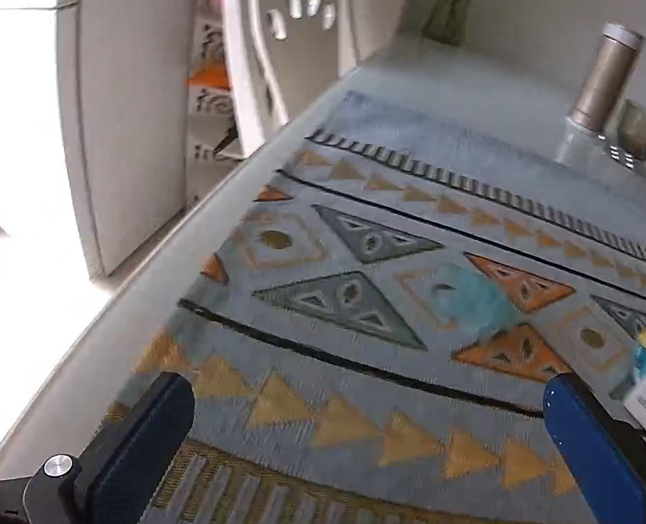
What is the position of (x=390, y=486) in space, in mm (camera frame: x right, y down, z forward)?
(23, 83, 140)

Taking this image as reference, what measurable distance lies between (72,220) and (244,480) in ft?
3.193

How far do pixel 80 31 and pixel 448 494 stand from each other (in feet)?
2.981

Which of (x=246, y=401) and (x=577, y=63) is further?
(x=577, y=63)

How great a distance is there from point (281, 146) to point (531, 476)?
0.266 meters

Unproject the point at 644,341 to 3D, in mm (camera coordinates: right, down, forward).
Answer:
(200, 52, 207)

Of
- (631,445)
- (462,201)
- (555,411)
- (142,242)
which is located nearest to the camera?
(631,445)

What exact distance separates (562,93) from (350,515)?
0.905 m

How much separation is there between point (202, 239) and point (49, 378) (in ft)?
0.355

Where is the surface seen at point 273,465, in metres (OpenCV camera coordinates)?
(-0.019, 0.073, 0.140)

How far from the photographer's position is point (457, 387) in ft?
0.586

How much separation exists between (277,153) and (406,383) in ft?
0.631

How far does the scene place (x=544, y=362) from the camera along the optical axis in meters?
0.197

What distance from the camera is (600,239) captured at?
305mm

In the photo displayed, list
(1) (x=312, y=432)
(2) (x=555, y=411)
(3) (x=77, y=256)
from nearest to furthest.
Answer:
(2) (x=555, y=411) → (1) (x=312, y=432) → (3) (x=77, y=256)

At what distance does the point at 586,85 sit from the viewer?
21.18 inches

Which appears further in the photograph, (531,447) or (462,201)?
(462,201)

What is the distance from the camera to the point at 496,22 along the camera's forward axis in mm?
814

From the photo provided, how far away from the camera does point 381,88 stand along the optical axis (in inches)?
18.28

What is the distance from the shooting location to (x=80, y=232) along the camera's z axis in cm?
92.1

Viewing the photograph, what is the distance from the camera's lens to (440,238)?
260mm

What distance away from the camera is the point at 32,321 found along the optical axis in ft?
3.115

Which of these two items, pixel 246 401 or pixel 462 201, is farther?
pixel 462 201
